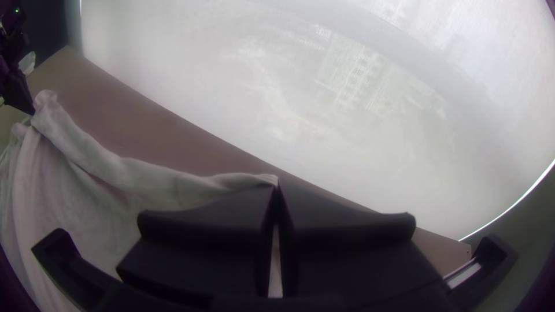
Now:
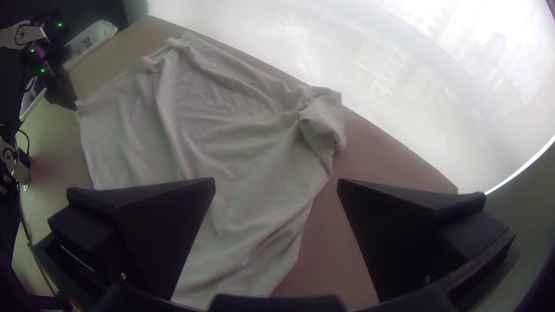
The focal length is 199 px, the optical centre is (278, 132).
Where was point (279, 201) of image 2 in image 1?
out of view
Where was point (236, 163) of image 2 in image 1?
out of view
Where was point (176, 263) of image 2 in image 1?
on the gripper
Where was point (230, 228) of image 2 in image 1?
out of view
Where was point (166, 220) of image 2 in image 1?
on the gripper
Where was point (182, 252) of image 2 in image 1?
on the gripper
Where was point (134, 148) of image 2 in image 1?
out of view
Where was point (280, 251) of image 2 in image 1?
out of view
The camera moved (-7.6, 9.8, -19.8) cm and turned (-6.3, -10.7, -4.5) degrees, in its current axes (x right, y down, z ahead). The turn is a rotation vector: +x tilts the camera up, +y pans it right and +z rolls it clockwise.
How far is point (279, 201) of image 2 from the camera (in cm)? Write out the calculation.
Same point in image 1: out of view, so can't triangulate
Depth by eye ≈ 28.9 cm
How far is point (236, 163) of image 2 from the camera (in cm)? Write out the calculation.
Same point in image 1: out of view, so can't triangulate
Depth by eye ≈ 31.2 cm
